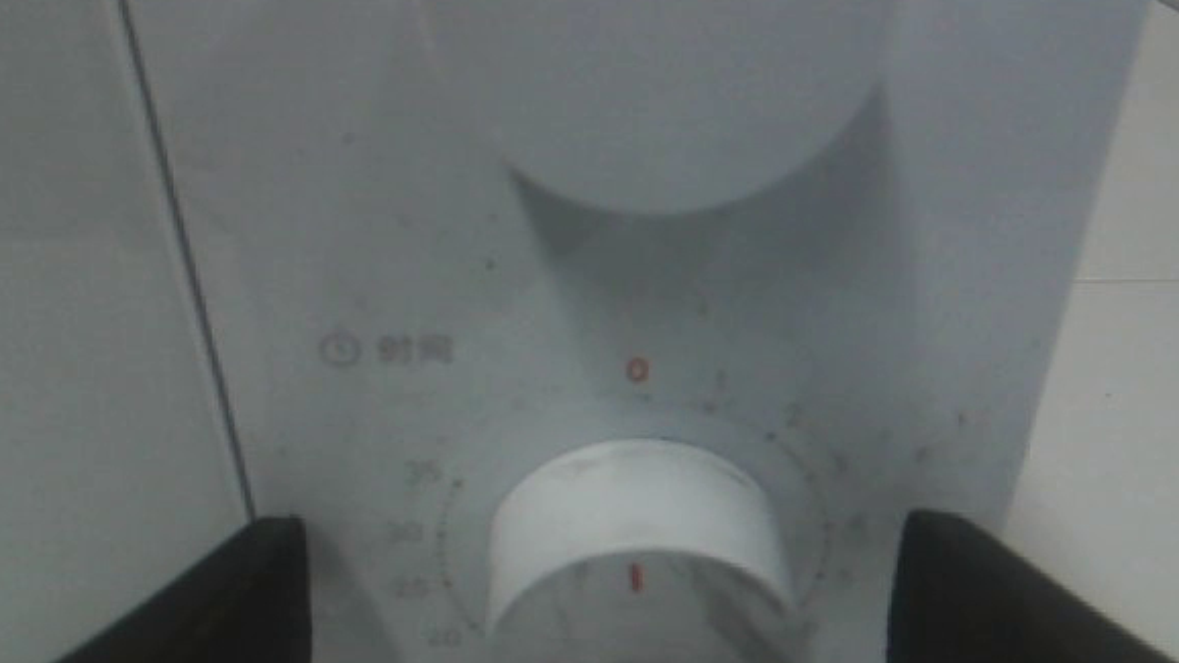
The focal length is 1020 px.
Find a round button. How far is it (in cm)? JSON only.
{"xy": [655, 39], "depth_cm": 7.8}
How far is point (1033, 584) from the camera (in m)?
0.098
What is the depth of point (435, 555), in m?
0.129
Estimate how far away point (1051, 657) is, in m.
0.086
